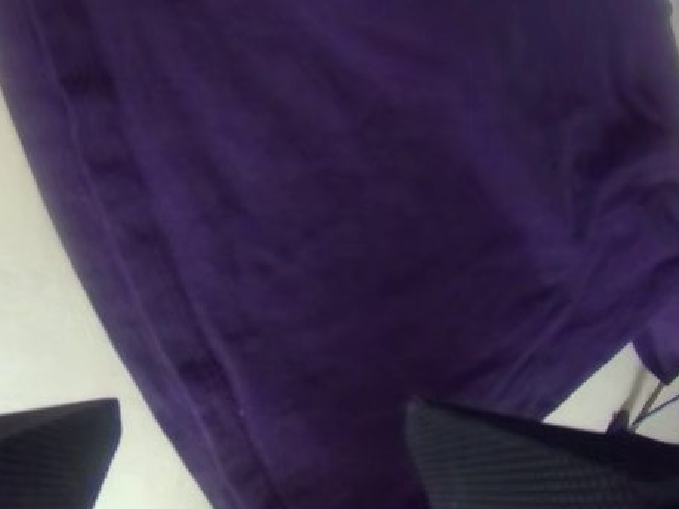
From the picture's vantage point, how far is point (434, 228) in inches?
9.07

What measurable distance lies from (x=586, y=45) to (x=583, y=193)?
109 mm

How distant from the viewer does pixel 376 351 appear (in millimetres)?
219

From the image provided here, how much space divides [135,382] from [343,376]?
0.282 ft

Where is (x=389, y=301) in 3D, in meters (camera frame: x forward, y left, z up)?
(0.220, -0.022, -0.020)

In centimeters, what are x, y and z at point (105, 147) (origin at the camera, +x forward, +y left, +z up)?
(15.0, 7.4, 3.6)

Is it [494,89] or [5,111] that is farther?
[494,89]

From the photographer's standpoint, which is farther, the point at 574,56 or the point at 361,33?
the point at 574,56

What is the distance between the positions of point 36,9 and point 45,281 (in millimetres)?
91

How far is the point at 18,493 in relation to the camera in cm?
5.9

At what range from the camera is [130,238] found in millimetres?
157

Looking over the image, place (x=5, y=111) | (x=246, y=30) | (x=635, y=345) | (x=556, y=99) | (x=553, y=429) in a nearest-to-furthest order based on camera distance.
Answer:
1. (x=553, y=429)
2. (x=5, y=111)
3. (x=246, y=30)
4. (x=556, y=99)
5. (x=635, y=345)

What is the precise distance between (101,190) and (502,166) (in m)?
0.195

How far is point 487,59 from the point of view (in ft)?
0.805

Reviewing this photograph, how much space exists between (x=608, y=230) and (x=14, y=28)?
35.1 cm

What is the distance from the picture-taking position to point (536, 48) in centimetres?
27.4

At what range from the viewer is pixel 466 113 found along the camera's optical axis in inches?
9.37

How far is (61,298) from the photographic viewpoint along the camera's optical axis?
5.80 inches

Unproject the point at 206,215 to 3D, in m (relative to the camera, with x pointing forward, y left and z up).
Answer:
(0.170, 0.045, 0.014)

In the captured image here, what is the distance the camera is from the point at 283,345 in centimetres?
19.0

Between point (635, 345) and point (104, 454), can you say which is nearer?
point (104, 454)

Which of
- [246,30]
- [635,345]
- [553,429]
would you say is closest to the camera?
[553,429]
